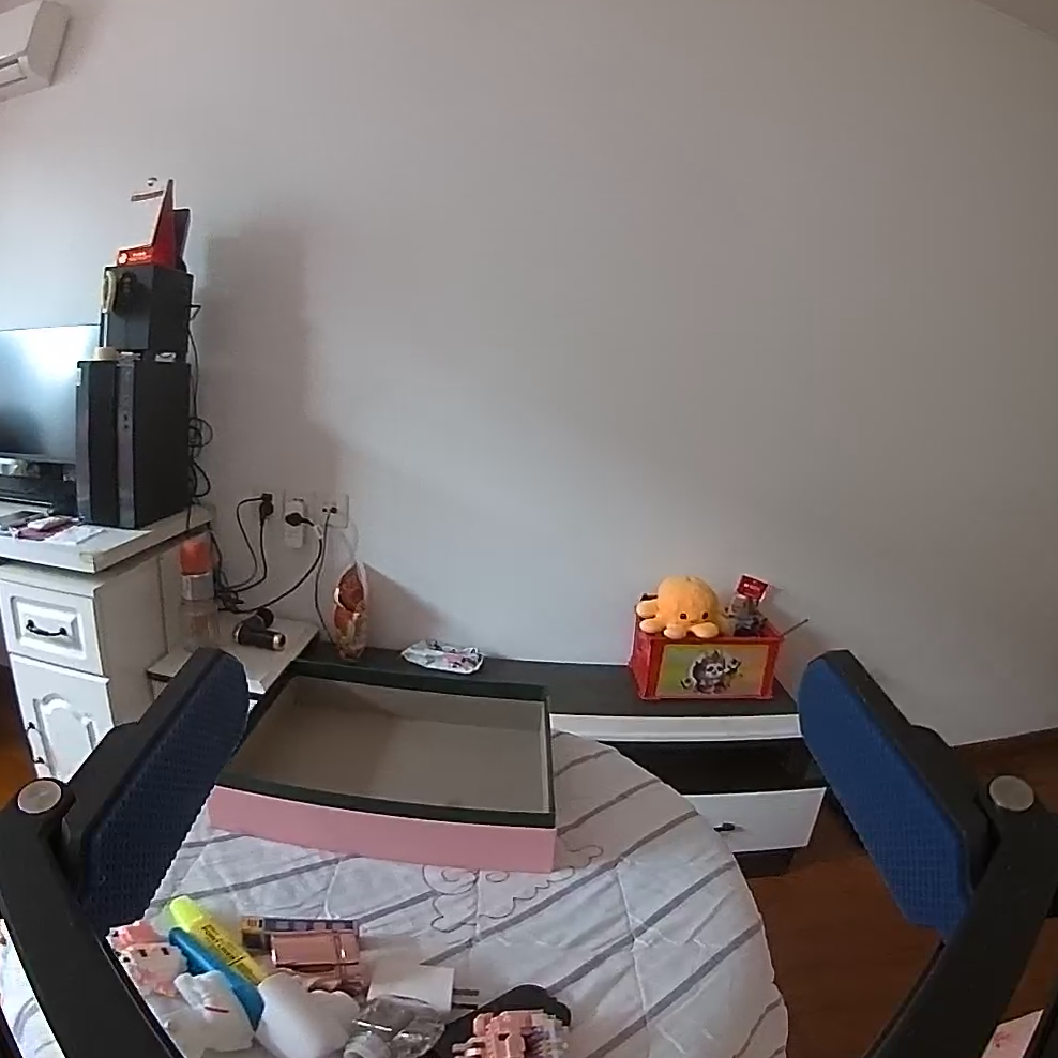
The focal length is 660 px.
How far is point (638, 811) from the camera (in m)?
0.525
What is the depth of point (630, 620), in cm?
160.2
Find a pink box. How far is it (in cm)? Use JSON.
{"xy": [397, 767], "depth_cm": 57.0}
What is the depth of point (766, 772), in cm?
127.3
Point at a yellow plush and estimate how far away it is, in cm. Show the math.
Position in the image: (682, 607)
Edge pixels: (637, 608), (720, 608)
Apparent size = 720 - 637 = 83 px
Physical size ≈ 18.9 cm
Depth = focal length · physical size / apparent size = 660 · 18.9 / 83 = 150.3 cm
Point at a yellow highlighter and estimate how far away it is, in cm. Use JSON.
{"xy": [189, 917], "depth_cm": 32.0}
